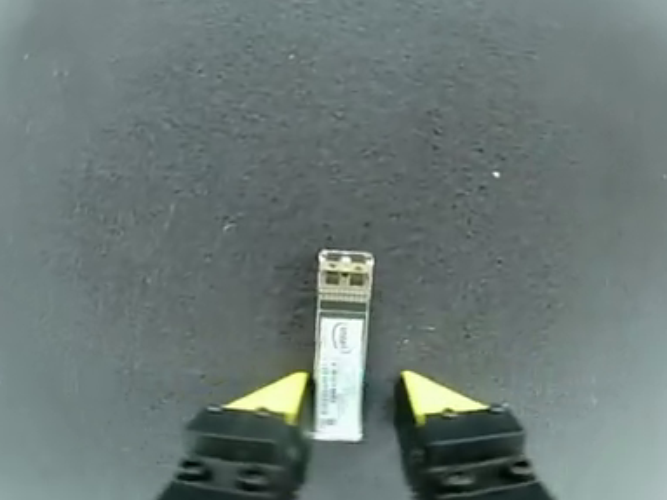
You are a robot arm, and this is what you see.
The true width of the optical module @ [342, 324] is 1.4 cm.
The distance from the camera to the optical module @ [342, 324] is 9.6 cm.
